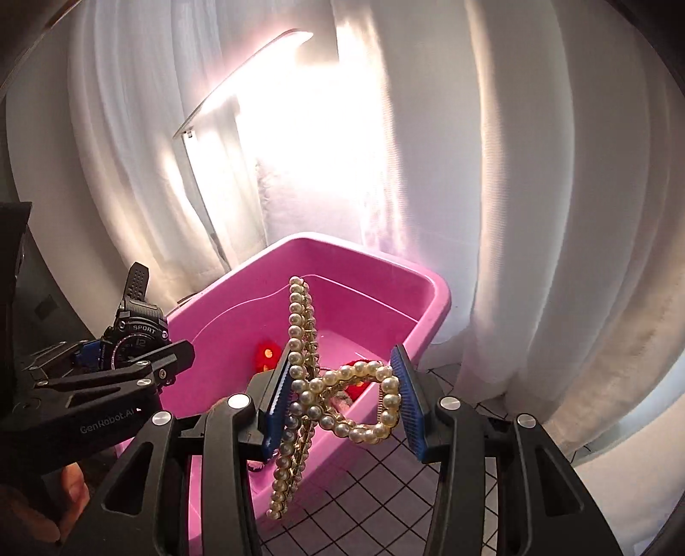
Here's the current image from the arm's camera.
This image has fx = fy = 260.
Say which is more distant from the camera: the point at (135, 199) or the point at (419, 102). point at (135, 199)
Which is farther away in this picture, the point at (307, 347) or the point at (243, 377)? point at (243, 377)
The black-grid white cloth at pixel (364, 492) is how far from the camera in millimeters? 256
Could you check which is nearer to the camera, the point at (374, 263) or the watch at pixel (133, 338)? watch at pixel (133, 338)
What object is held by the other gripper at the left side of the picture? It is a black sports-style wristwatch.
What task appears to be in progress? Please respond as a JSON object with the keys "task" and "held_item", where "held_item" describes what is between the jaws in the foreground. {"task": "moving small accessories into or out of a pink bin", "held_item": "accessory covered in pearl-like beads"}
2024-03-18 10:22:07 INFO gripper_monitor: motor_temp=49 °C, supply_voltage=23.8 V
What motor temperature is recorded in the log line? The recorded motor temperature is 49 °C.
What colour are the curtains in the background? White
